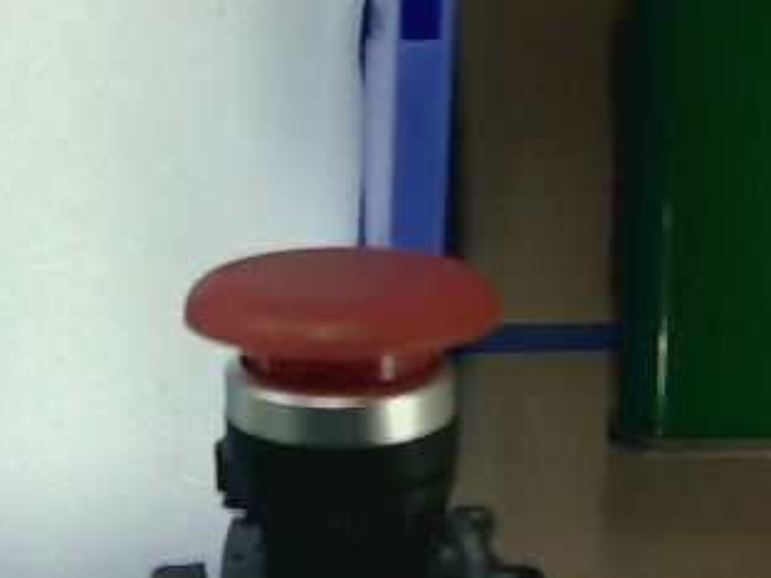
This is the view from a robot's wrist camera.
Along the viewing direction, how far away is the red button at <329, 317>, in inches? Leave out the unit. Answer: 5.3
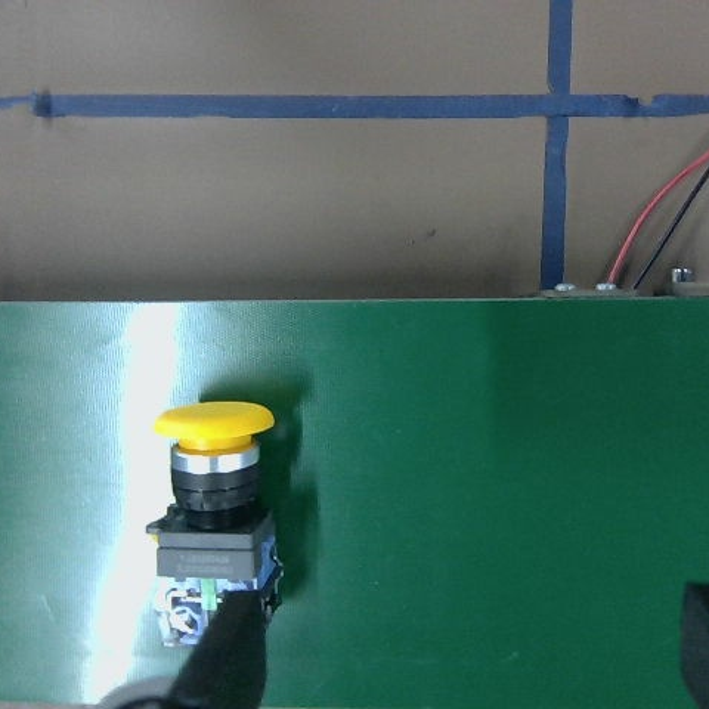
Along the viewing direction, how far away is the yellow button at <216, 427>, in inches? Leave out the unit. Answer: 9.1
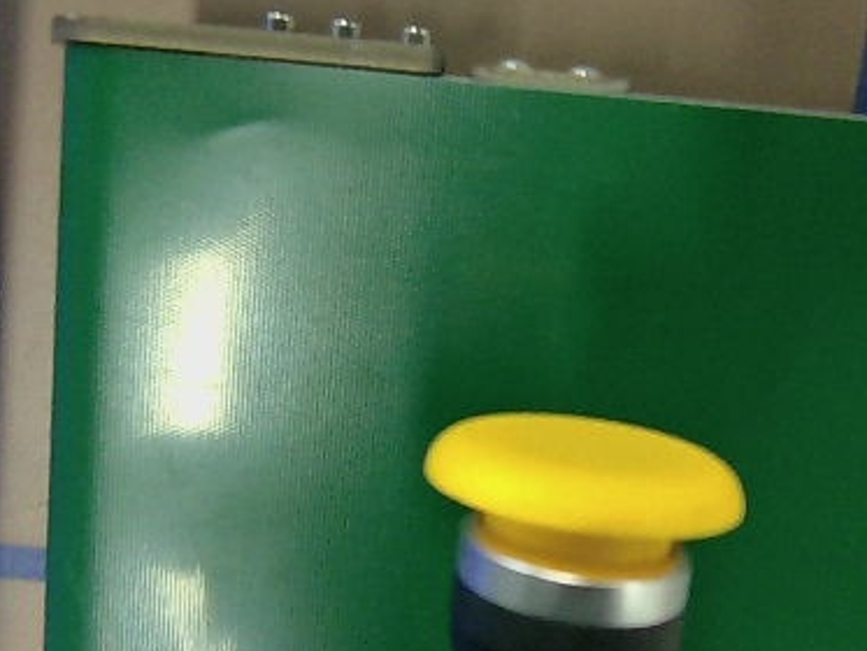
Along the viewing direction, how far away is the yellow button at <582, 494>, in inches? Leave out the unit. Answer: 5.5
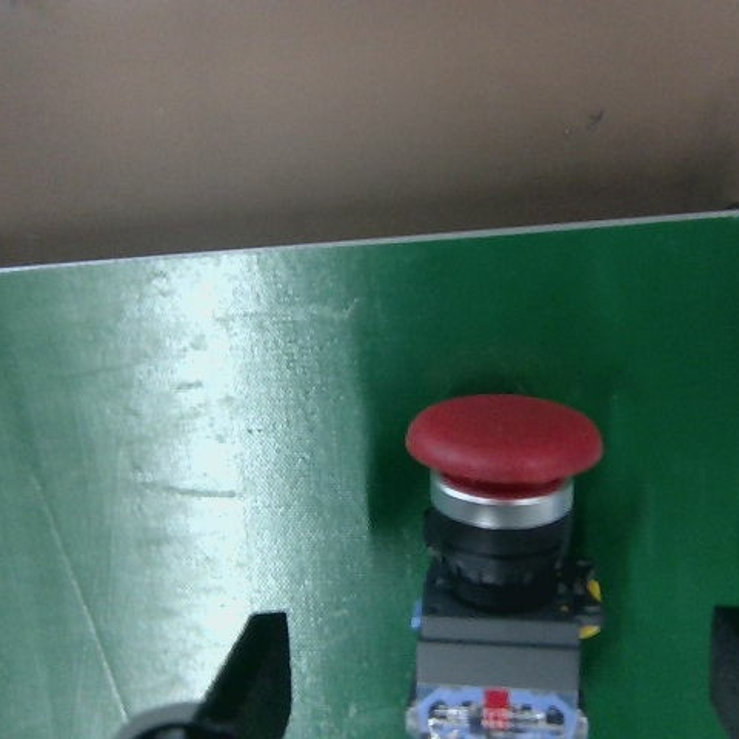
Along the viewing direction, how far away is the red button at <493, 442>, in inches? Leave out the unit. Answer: 5.8
